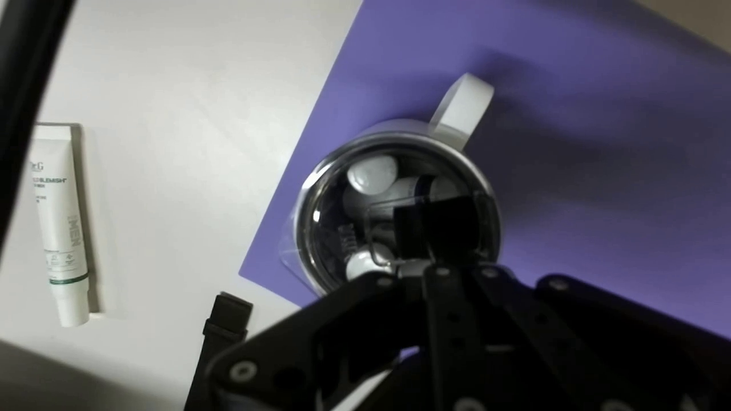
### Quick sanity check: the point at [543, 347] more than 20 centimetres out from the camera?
no

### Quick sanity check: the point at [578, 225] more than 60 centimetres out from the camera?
no

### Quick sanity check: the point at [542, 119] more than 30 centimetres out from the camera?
no

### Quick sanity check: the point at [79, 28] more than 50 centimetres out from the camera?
no

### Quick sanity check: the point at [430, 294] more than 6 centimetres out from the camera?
yes

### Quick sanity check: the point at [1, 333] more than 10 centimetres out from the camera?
yes

